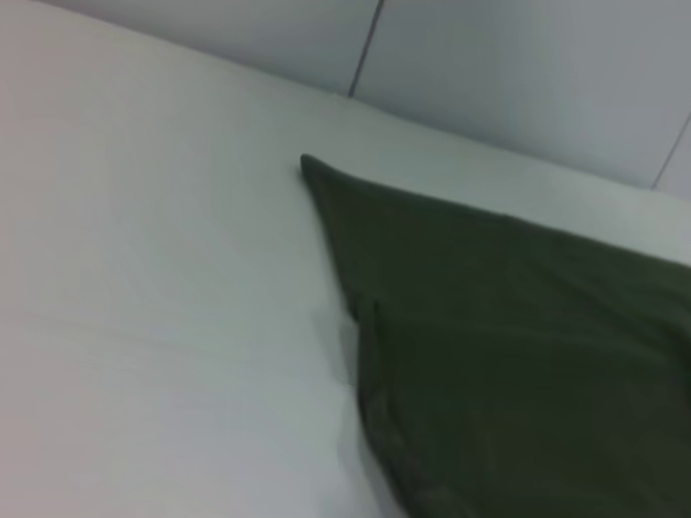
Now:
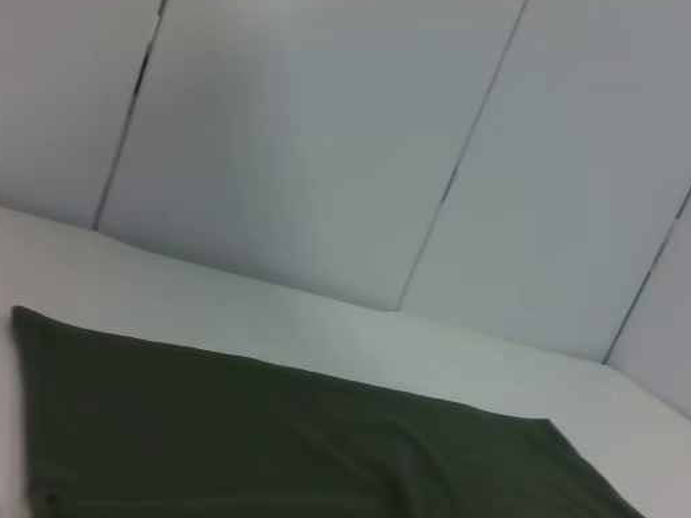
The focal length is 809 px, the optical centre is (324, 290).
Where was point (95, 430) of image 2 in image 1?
[390, 262]
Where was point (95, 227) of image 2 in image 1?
[351, 93]
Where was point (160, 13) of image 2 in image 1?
out of view
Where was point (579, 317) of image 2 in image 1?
out of view
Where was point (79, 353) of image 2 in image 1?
[363, 199]
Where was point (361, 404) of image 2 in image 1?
[633, 268]
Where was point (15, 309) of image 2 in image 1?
[303, 157]
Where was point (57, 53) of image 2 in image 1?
out of view
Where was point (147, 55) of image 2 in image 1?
out of view
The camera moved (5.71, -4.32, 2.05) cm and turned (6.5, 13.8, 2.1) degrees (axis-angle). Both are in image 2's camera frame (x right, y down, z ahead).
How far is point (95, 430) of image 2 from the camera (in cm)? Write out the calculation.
In image 1: (390, 262)
Lens distortion: small
With the camera's turn undone = (390, 262) rotated by (-6.5, -13.8, -2.1) degrees = (194, 356)
Shift in x = 194 - 95 = 99 px
Pixels from centre = 194 - 324 = -130 px
Depth = (focal length * move right - pixels from centre * move ahead) / shift = (809 * 5.71 - (-130) * 2.05) / 99 = (4619.39 - (-266.5)) / 99 = 4885.89 / 99 = 49.4 cm
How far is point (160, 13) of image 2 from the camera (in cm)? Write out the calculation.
In image 1: out of view, so can't triangulate
Estimated depth ~ 84.2 cm
